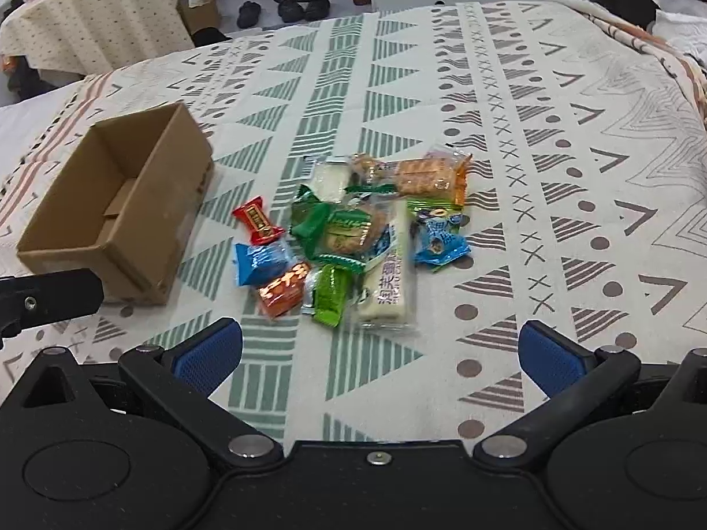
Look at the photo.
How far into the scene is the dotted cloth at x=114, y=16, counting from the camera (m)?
0.856
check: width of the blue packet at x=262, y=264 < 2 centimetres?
no
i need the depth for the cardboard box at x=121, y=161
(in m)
0.472
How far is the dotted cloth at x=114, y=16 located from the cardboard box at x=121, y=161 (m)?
0.679
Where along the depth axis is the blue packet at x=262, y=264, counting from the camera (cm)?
34.6
